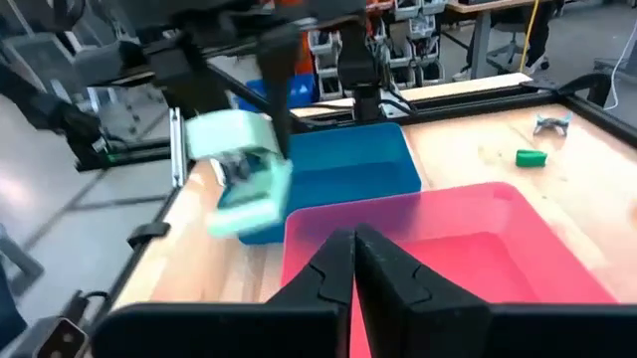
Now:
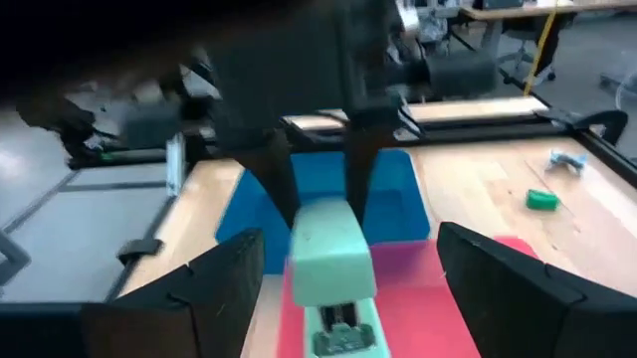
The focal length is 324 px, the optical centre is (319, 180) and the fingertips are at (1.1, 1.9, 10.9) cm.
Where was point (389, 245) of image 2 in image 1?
[382, 199]
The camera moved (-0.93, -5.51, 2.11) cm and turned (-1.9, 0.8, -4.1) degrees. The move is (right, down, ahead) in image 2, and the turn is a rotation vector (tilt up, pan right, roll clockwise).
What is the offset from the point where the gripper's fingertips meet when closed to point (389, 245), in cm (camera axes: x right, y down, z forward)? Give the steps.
Match in image 1: (382, 199)
Lens distortion: small
Without the rotation = (382, 199) rotated by (1.9, -0.8, 4.1) degrees = (376, 192)
Shift in y = 192 - 245 = -53 px
Pixels from centre = 192 - 180 = 12 px
Depth = (focal length * move down - pixels from centre * move ahead) / shift = (324 * (-5.51) - 12 * 2.11) / (-53) = (-1785.24 - 25.32) / (-53) = -1810.56 / (-53) = 34.2 cm
Right of the camera = (x - centre x) * depth / focal length = (389 - 319) * 34.2 / 324 = 7.4 cm
Down from the camera = (y - centre y) * depth / focal length = (245 - 180) * 34.2 / 324 = 6.9 cm
Offset = (right, down, depth) - fingertips = (7.4, 6.9, 34.2) - (1.1, 1.9, 10.9) = (6.3, 5.0, 23.3) cm
Would closing now pinch that exact spot? no
